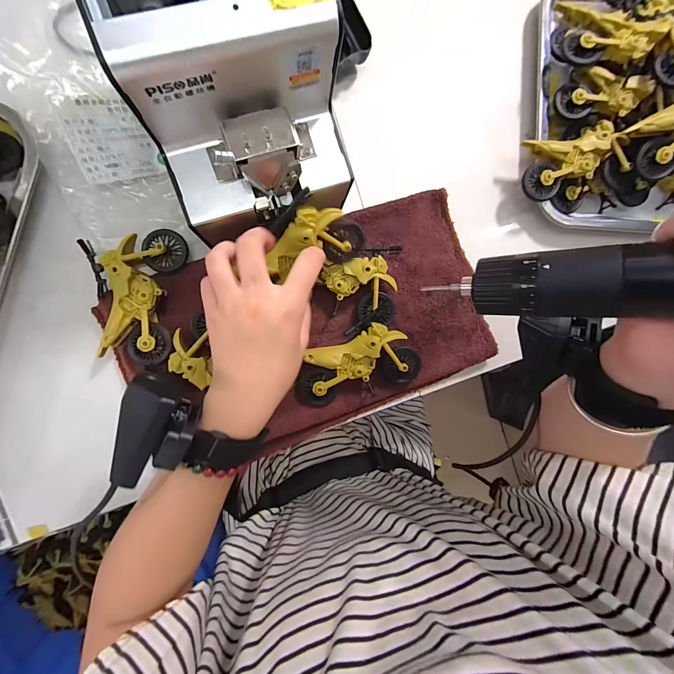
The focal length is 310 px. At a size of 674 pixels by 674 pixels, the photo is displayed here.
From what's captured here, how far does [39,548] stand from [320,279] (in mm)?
799

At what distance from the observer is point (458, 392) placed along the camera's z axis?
30.41 inches

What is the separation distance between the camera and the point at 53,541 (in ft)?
2.022

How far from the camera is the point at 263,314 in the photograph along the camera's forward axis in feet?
0.716

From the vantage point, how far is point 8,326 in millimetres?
275

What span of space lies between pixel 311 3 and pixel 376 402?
29.4 cm

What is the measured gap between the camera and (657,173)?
29.7 centimetres

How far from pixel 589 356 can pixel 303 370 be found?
0.720 ft

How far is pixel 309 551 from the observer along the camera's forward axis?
26.0 cm

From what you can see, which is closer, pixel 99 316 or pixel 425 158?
pixel 99 316

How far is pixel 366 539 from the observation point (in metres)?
0.252

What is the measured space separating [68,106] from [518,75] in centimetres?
43.5

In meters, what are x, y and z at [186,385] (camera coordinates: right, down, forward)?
(-0.134, 0.043, 0.275)

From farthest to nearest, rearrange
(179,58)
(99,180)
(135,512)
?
(99,180) > (135,512) > (179,58)

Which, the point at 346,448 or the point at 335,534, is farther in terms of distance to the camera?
the point at 346,448

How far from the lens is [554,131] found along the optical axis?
33.6cm

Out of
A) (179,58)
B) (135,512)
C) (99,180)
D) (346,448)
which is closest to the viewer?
(179,58)

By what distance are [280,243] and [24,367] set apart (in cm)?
26.2

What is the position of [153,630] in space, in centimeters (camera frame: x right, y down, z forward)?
(-12.8, 20.5, 21.6)

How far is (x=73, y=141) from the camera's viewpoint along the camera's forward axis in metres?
0.257

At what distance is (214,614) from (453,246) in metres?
0.386

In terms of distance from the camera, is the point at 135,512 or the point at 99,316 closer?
the point at 135,512

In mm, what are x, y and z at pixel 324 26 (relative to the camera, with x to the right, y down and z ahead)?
(-7, -169, 168)
